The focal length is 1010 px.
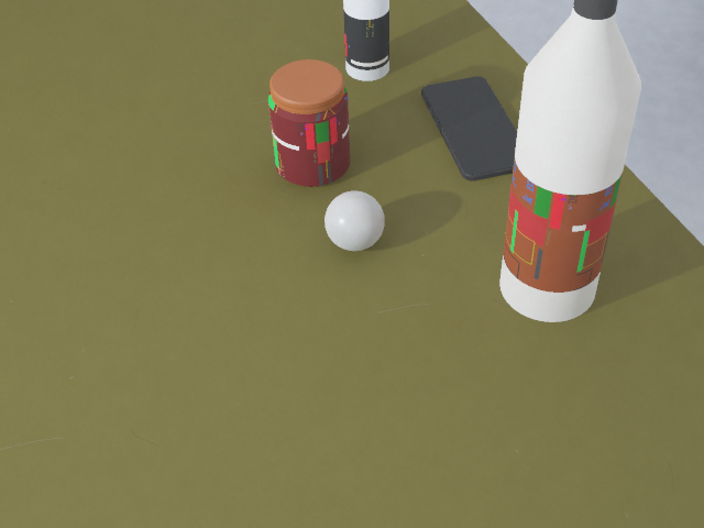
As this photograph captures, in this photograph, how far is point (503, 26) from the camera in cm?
255.6

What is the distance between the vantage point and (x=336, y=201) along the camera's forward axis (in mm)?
940

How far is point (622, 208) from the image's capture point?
1.00 meters

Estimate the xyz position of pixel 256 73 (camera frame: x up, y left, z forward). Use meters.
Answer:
(0.220, 0.110, 1.166)

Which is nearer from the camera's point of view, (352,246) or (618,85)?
(618,85)

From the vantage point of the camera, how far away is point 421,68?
1.16 metres

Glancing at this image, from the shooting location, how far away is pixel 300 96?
37.68 inches

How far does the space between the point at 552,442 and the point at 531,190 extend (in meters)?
0.20

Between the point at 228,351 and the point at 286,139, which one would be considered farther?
the point at 286,139

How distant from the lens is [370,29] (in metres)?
1.10

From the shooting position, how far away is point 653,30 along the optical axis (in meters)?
2.53

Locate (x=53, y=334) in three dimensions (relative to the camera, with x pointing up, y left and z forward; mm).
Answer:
(-63, 266, 906)

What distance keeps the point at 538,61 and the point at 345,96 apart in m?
0.28

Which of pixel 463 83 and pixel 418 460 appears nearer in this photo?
pixel 418 460

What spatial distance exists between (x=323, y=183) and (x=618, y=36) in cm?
38.1

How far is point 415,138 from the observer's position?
3.540ft

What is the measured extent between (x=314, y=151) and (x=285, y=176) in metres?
0.05
